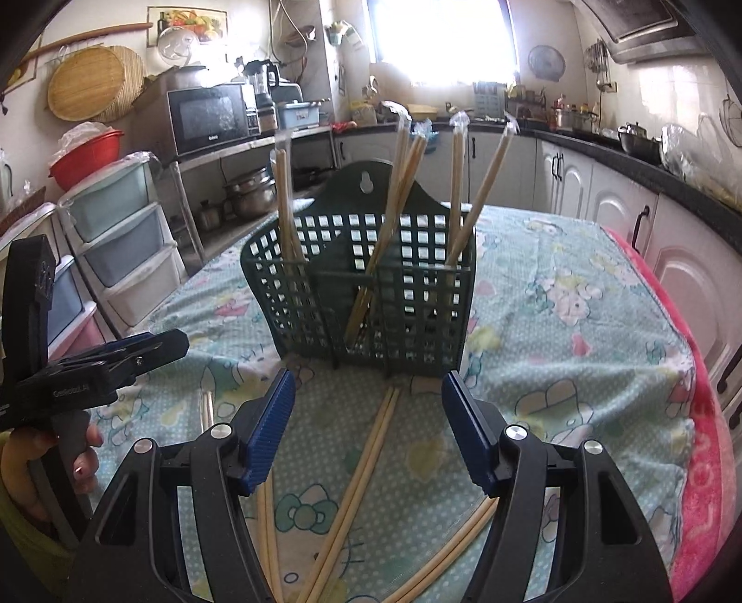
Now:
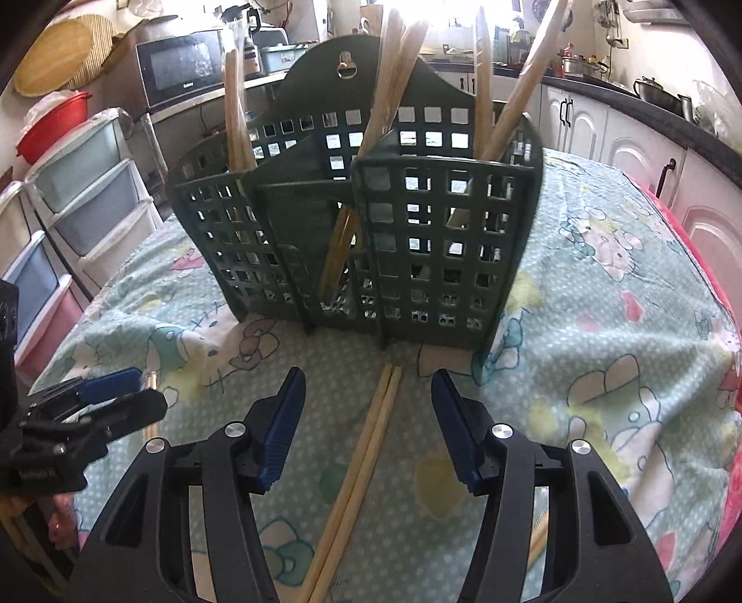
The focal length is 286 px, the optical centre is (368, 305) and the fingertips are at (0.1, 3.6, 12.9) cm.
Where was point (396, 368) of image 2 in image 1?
[396, 389]
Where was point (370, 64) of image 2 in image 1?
[382, 184]
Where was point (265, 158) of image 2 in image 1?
[307, 243]
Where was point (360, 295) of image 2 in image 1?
[372, 342]
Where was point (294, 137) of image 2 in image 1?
[328, 229]
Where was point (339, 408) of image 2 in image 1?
[357, 414]
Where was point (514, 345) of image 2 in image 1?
[474, 374]
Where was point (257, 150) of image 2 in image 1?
[300, 234]
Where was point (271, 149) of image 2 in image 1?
[310, 235]
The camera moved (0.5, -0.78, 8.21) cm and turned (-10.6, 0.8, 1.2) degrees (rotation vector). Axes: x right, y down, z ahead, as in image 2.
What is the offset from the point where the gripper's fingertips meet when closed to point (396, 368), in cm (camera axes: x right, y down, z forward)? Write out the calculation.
In image 1: (396, 389)
Lens distortion: too large to triangulate
Depth by eye ≈ 15.0 cm
Right of the camera = (x - centre x) · depth / focal length = (396 - 368) · 15.0 / 286 = 1.5 cm
Down from the camera = (y - centre y) · depth / focal length = (368 - 305) · 15.0 / 286 = 3.3 cm
From the fingertips = (right, down, depth) - fingertips = (1.5, 3.3, 15.0) - (0.1, 3.6, 12.9) = (1.4, -0.3, 2.1) cm
Is that point where the fingertips would close? no
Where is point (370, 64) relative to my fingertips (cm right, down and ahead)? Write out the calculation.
In image 1: (382, 184)
Lens distortion: too large to triangulate
Depth by eye ≈ 11.1 cm
Right of the camera ≈ 0.1 cm
Down from the camera ≈ -12.7 cm
From the fingertips = (right, down, depth) - fingertips = (0.1, -12.7, 11.1) - (0.1, 3.6, 12.9) = (0.0, -16.3, -1.8) cm
Is that point where the fingertips would close? no
